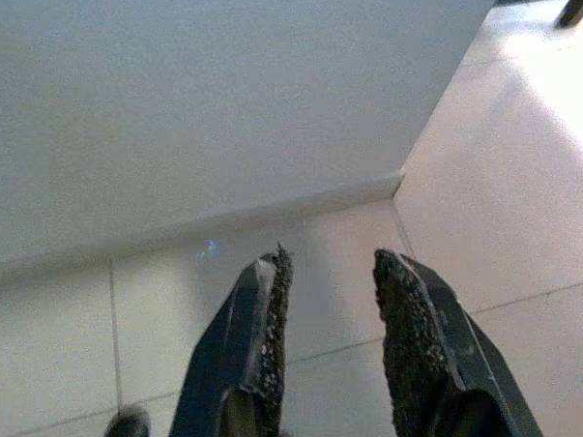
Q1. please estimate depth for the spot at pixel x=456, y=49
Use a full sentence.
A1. In camera coordinates, the spot at pixel x=456, y=49 has a depth of 46.8 centimetres.

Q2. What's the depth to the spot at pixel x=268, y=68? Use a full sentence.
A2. Along the camera's viewing axis, the spot at pixel x=268, y=68 is 41.8 centimetres out.

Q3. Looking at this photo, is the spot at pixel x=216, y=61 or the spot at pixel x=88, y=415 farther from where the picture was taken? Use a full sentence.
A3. Of the spot at pixel x=216, y=61 and the spot at pixel x=88, y=415, the more remote from the camera is the spot at pixel x=88, y=415.

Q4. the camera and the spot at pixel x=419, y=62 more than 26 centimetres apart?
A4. yes

